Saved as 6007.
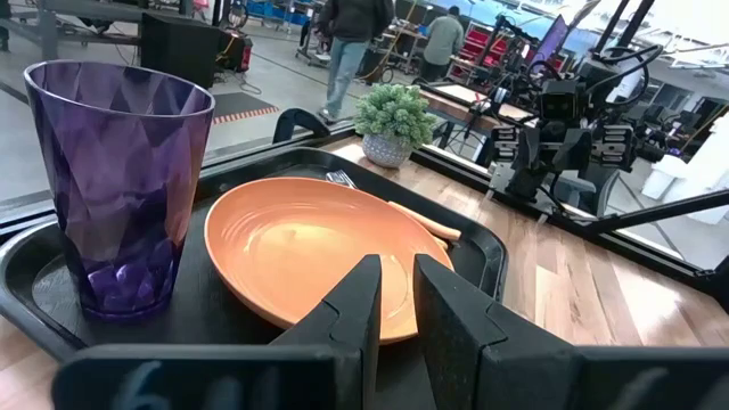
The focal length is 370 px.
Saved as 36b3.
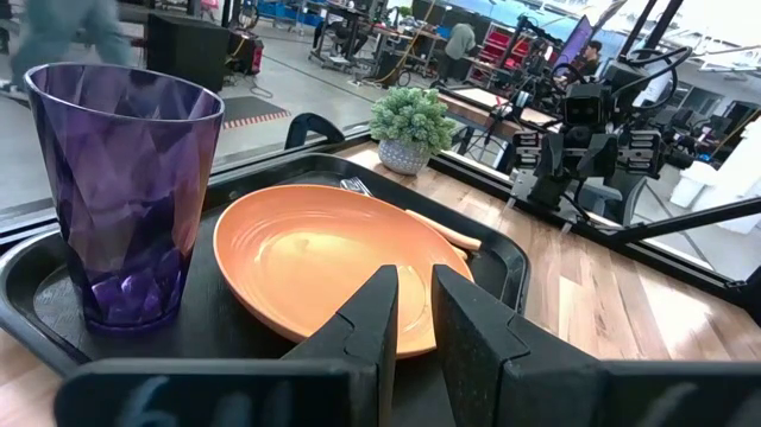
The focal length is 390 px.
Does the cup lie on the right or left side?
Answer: Left
